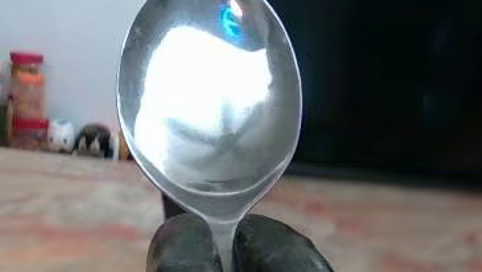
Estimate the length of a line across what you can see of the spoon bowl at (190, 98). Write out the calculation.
True size ≈ 4.1 cm
Endpoints: (119, 98), (298, 98)
Size in pixels = 298 - 119 = 179 px
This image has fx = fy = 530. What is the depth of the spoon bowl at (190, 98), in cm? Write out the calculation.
Depth = focal length * true size / size in pixels = 530 * 4.1 / 179 = 12.1 cm
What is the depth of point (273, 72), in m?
0.121
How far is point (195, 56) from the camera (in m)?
0.120
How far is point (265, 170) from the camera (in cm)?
11.6
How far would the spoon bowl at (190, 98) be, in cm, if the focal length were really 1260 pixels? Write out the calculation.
Depth = focal length * true size / size in pixels = 1260 * 4.1 / 179 = 28.9 cm
